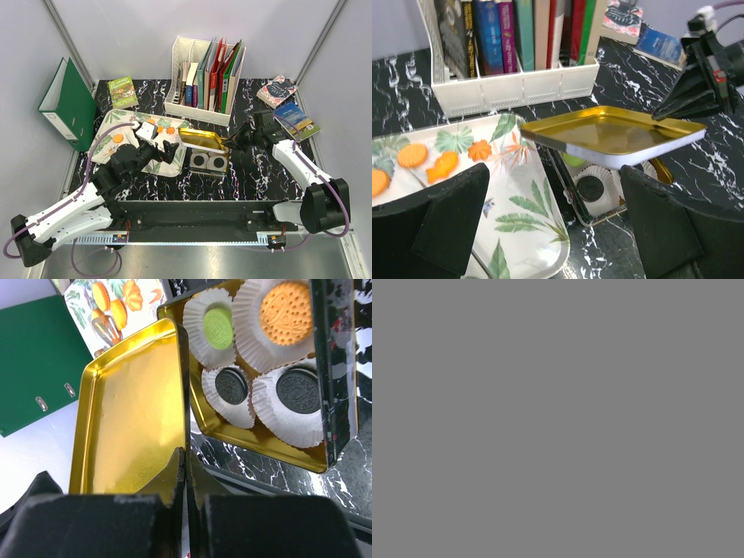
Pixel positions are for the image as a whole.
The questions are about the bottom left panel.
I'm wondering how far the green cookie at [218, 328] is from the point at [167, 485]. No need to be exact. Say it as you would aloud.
Two hundred eleven millimetres
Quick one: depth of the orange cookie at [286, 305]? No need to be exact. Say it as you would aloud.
One hundred seventy-six millimetres
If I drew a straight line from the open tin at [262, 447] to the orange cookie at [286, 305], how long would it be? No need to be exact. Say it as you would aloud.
One hundred forty millimetres
